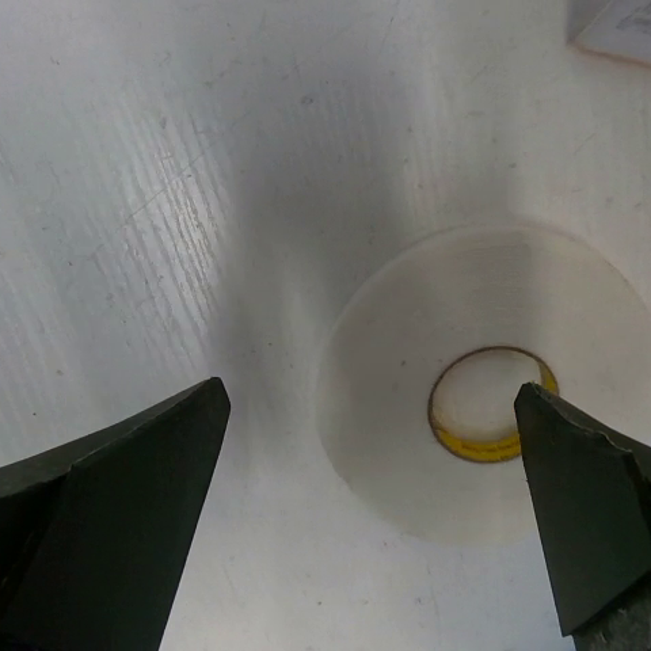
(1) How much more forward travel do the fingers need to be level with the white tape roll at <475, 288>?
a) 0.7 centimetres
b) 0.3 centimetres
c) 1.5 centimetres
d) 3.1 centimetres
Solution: d
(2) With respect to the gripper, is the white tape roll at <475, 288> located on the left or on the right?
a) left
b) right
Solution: b
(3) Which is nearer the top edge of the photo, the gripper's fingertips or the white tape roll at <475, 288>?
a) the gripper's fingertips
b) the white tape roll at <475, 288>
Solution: b
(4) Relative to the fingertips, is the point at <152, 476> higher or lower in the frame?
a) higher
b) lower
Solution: b
